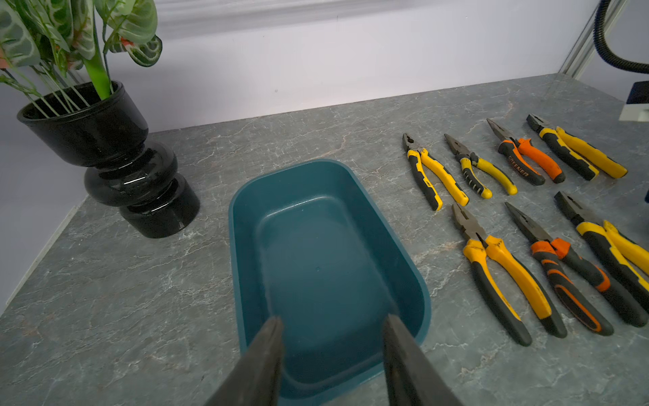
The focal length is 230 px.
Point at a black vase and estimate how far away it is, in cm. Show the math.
Pixel: (134, 179)
Endpoints: (85, 185), (147, 126)
Size in pixels = √((147 - 85)² + (185 - 126)²) = 86 px
Actual size ≈ 10.1 cm
Depth = focal length × actual size / size in pixels = 230 × 10.1 / 86 = 27.0 cm
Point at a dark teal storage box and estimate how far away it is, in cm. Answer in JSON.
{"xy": [323, 267], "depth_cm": 29.0}
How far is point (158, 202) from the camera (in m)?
0.317
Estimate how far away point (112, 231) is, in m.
0.361
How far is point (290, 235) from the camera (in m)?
0.324
